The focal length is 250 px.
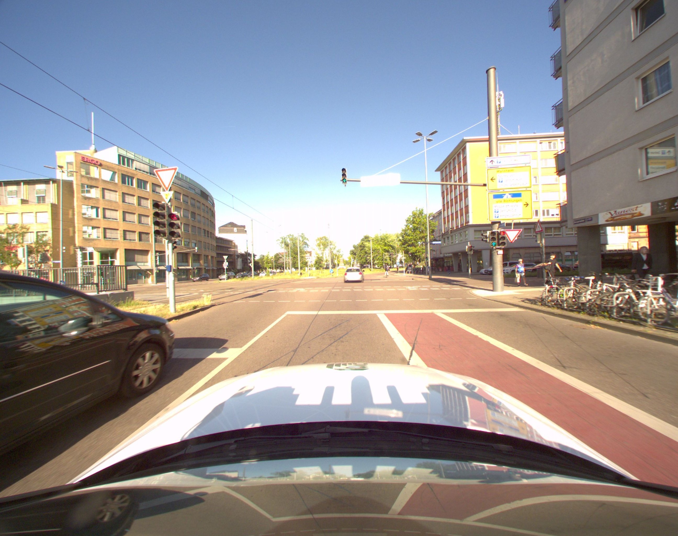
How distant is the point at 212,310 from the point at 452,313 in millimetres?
8204

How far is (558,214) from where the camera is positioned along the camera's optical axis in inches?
575

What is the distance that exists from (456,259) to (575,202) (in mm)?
44126

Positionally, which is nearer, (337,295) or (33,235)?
(337,295)

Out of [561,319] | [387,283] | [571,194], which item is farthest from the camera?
[387,283]

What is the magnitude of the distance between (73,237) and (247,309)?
64.3 m

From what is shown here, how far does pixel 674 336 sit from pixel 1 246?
7029 cm

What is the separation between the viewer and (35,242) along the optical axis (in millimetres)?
43327

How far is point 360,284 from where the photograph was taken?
812 inches

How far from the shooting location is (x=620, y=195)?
35.6 ft

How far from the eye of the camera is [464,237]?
45.0m

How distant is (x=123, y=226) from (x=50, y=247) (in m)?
12.6

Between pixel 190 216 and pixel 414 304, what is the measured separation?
69.2m

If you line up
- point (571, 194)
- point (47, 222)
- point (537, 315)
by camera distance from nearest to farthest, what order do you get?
point (537, 315) < point (571, 194) < point (47, 222)

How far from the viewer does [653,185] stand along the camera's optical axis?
31.7 ft

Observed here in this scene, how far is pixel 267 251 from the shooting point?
175ft

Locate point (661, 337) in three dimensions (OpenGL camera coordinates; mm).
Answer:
(6233, -1374, -4970)

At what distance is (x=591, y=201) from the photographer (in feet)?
39.9

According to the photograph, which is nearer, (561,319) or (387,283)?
(561,319)

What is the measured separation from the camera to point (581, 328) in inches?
233

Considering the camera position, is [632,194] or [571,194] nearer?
[632,194]

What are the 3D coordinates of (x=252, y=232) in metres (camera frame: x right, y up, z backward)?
(-17.20, 6.29, -47.79)

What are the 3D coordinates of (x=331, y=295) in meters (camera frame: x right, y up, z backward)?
(-0.66, -1.50, -13.11)
